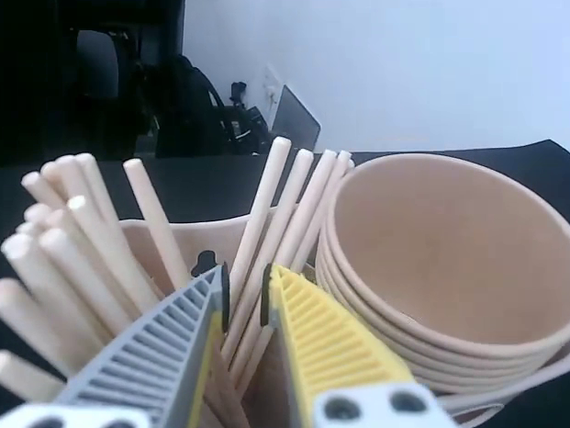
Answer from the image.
Query: Estimate the distance that separates the spot at pixel (305,27) and the spot at pixel (253,88). (Unit: millimetres) Use a full sentence.
Result: The actual distance between the spot at pixel (305,27) and the spot at pixel (253,88) is close to 328 mm.
Query: Can you tell me which is farther away, the spot at pixel (302,125) or the spot at pixel (492,57)? Use a full sentence.
Result: For the spot at pixel (302,125) versus the spot at pixel (492,57), the deeper object is the spot at pixel (302,125).
Query: how far away is the spot at pixel (388,56) from the camera in this shot
(Unit: millimetres) Use a full sentence.
Result: The spot at pixel (388,56) has a depth from the camera of 894 mm.
Query: How far is the spot at pixel (302,125) from the spot at pixel (361,126)? (Unit: millimetres) Use a full sentence.
Result: Taking depth into account, the spot at pixel (302,125) and the spot at pixel (361,126) are 248 mm apart.
Query: Distance of the spot at pixel (253,88) from the lens? (Unit: millimetres) Use a full sentence.
Result: As far as I can tell, the spot at pixel (253,88) is 1382 mm from the camera.
